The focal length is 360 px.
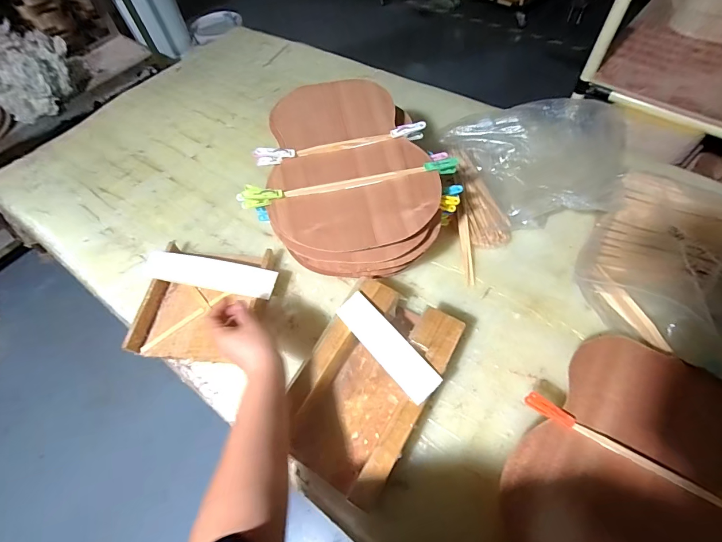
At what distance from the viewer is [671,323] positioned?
1.706 feet

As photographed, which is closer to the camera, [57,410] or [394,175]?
[394,175]

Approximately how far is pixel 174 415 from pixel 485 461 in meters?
1.676

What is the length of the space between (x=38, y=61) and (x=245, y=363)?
5.472ft

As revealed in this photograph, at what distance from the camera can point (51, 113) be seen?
1.440m

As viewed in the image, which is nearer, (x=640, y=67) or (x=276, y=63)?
(x=640, y=67)

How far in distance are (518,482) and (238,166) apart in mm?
774

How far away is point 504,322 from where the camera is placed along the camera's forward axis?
57.1cm

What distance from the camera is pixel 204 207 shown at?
0.753 metres

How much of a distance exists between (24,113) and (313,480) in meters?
1.776

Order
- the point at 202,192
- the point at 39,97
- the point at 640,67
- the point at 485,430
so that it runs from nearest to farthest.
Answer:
the point at 485,430
the point at 202,192
the point at 640,67
the point at 39,97

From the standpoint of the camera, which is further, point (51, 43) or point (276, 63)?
point (51, 43)

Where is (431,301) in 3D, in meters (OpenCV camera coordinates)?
(0.120, 0.052, 0.605)

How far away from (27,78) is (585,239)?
188.1 centimetres

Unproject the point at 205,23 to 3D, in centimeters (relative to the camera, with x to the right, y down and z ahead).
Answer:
(-91.3, -145.3, 210.1)

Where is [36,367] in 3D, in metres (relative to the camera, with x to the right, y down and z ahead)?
(-1.421, 0.421, 1.565)

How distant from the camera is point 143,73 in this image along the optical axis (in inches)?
67.55

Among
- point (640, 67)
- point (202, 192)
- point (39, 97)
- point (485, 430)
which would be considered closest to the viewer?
point (485, 430)

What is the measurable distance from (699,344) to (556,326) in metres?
0.178

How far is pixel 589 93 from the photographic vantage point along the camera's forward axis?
85.6cm

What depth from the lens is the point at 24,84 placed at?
133.6cm

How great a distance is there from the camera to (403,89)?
89.6 cm

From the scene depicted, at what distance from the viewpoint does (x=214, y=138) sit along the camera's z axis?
0.863 m
